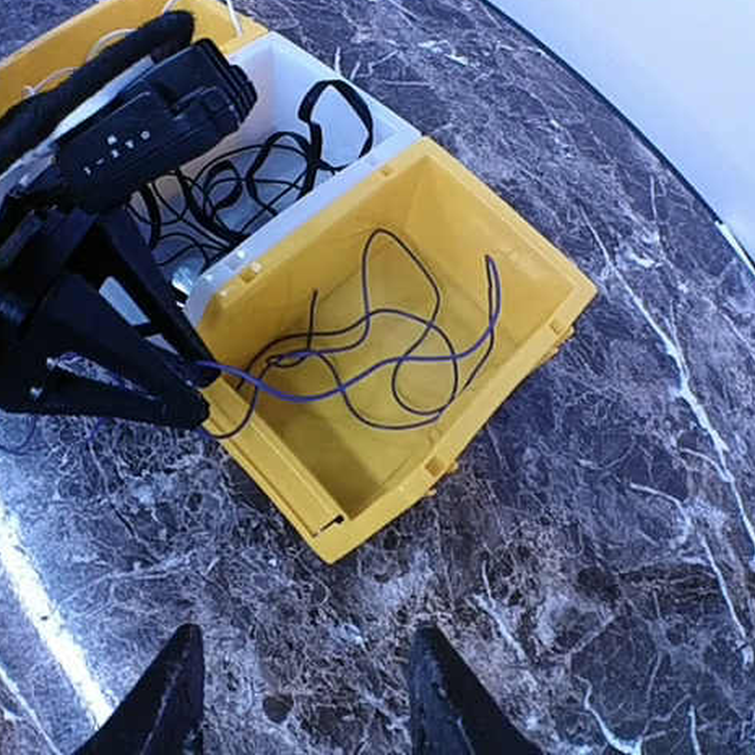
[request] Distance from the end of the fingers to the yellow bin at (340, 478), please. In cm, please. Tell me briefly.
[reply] Looks like 19.6 cm.
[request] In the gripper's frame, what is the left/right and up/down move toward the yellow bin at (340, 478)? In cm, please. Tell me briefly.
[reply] Move 1.7 cm right and 9.0 cm down.
